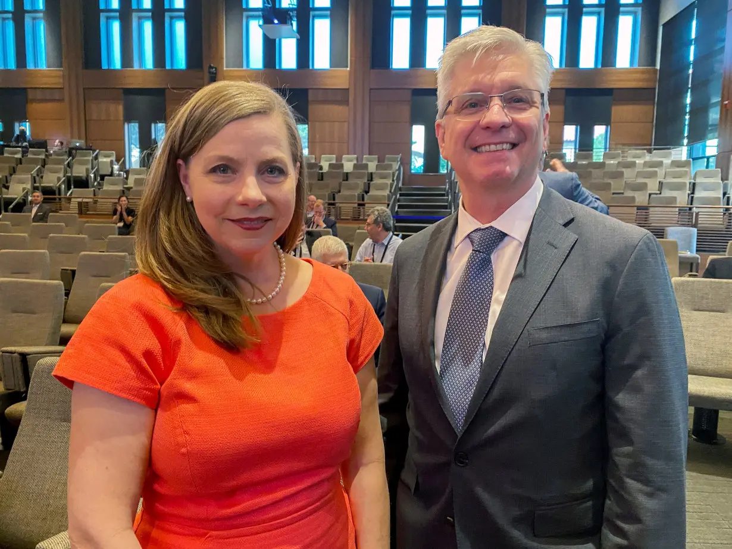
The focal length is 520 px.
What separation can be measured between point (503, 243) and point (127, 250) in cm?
545

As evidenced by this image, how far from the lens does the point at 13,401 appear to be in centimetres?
262

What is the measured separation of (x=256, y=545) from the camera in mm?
890

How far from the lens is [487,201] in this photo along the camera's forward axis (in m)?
1.12

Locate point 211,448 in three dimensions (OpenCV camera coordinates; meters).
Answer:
(-0.24, 0.28, 0.83)

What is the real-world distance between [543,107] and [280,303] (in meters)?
0.68

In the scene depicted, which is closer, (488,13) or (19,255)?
(19,255)

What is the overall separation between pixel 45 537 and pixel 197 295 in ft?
3.94

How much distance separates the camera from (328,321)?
3.42 ft

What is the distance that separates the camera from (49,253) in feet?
18.2

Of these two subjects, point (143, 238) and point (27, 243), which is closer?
point (143, 238)

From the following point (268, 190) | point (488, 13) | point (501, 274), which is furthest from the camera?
point (488, 13)

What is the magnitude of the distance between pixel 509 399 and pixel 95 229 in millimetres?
7394

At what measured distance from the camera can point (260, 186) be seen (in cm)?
91

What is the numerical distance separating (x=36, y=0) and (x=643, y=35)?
16185mm

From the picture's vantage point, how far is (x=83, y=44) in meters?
14.1

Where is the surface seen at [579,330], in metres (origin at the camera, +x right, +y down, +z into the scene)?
(0.39, 0.10, 0.96)

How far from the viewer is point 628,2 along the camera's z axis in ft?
43.2

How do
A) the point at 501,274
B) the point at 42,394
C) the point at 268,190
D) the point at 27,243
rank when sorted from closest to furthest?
the point at 268,190 < the point at 501,274 < the point at 42,394 < the point at 27,243

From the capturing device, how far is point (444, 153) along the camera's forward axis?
1.20 m

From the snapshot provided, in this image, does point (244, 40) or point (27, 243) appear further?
point (244, 40)

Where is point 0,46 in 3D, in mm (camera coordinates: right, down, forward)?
(-10257, -6393, 14719)

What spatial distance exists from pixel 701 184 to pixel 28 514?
1055 cm
